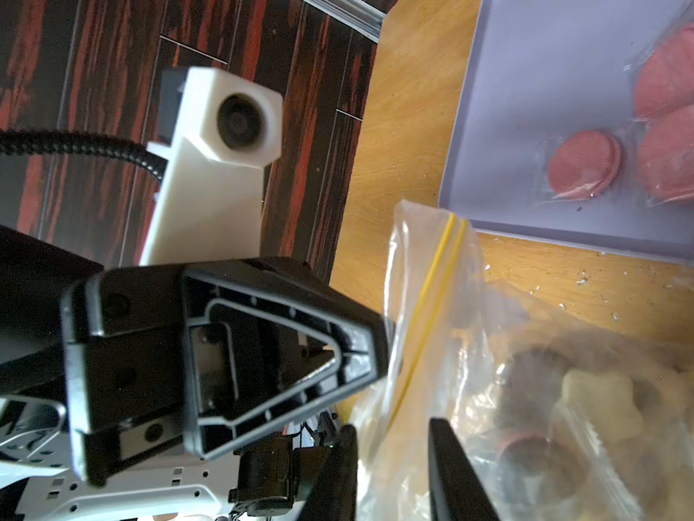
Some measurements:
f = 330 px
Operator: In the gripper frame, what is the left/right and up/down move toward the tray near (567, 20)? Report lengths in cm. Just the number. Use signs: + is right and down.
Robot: (+14.3, -12.6)
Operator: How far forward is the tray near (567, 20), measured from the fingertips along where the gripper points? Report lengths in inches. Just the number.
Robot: 9.9
